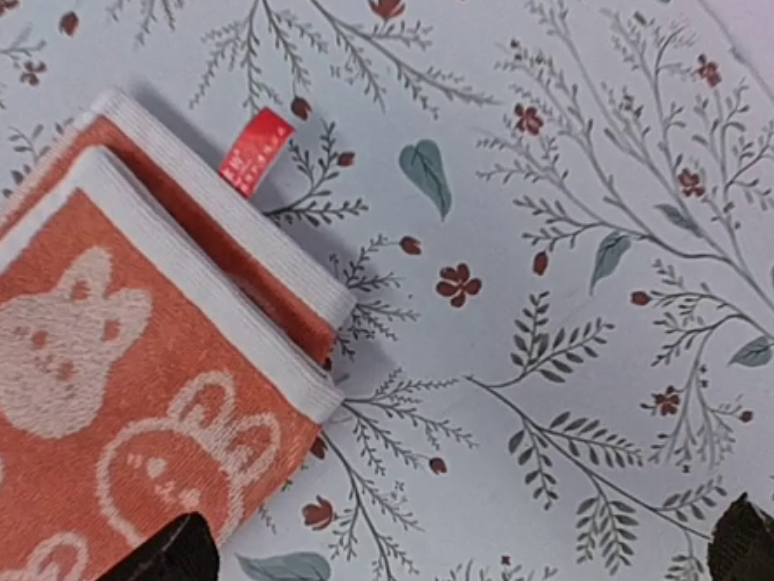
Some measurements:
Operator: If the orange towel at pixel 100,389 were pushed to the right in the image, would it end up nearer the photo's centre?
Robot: yes
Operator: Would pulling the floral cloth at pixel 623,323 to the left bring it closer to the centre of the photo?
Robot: yes
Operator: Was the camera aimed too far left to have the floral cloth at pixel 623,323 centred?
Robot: yes
